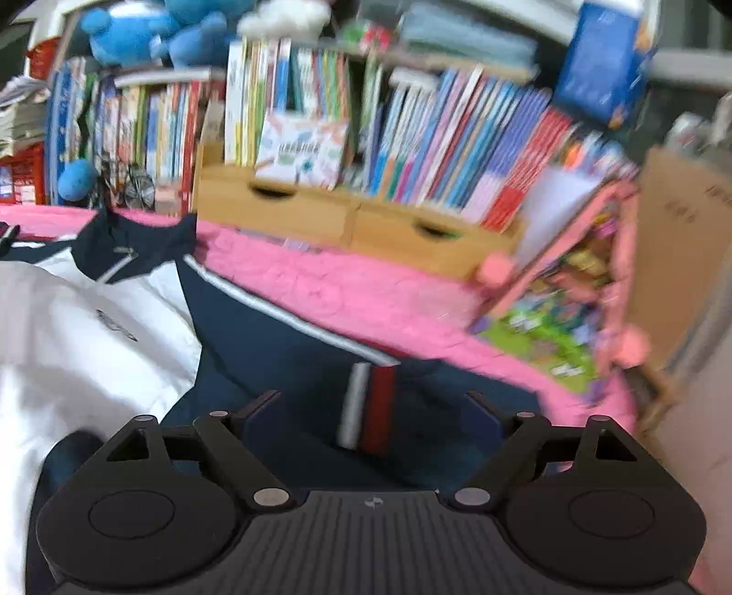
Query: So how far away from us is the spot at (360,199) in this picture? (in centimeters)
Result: 44.8 centimeters.
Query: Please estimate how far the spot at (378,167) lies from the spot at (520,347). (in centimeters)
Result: 30.2 centimeters.
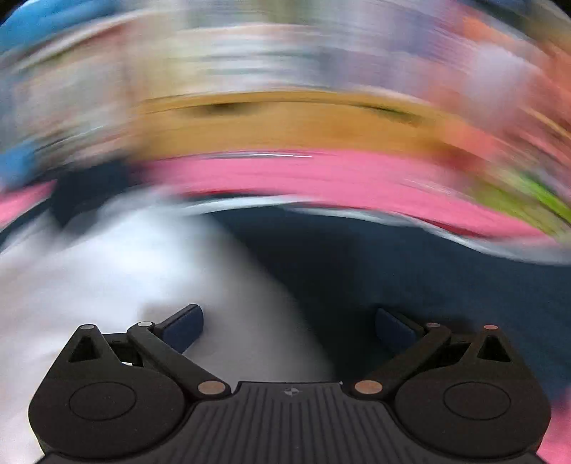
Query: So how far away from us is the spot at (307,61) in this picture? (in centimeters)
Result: 28.9 centimeters.
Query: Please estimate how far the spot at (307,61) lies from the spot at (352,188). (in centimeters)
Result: 18.5 centimeters.
